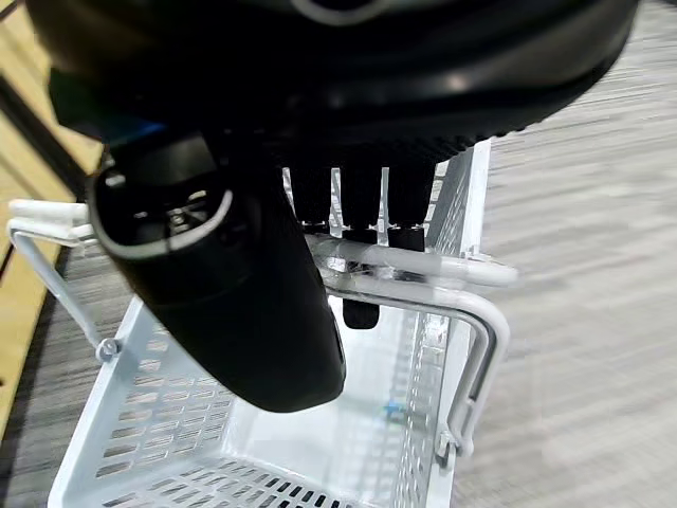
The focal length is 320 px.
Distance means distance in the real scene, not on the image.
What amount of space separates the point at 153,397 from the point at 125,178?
0.29m

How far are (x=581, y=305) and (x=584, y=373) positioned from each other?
16.3cm

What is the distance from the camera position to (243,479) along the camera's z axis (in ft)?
1.06

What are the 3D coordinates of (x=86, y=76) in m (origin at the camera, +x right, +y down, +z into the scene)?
(-0.037, -0.028, 0.047)

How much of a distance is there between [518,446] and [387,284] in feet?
2.04

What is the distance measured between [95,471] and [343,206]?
0.940 feet

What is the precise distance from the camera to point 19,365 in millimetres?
625

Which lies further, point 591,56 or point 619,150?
point 619,150

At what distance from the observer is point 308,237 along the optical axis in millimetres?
105

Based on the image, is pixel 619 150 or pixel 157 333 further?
pixel 619 150

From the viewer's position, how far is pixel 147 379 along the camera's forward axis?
0.28 meters

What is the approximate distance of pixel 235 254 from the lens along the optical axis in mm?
55

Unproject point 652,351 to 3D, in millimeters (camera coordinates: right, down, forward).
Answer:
(631, 176, 635)

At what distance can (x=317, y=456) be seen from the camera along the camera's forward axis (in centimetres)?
36.9

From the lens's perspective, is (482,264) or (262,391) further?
(482,264)

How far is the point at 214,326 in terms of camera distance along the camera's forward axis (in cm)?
6.2

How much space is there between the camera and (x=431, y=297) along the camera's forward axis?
0.342ft

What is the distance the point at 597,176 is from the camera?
0.98m

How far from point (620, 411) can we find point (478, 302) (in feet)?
2.32

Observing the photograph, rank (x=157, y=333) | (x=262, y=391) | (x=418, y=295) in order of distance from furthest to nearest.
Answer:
(x=157, y=333) > (x=418, y=295) > (x=262, y=391)

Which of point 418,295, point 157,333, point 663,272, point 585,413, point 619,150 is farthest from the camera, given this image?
point 619,150

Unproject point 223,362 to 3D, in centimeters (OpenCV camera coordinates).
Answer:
(-2.5, 2.1, 7.0)

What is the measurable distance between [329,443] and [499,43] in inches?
16.17
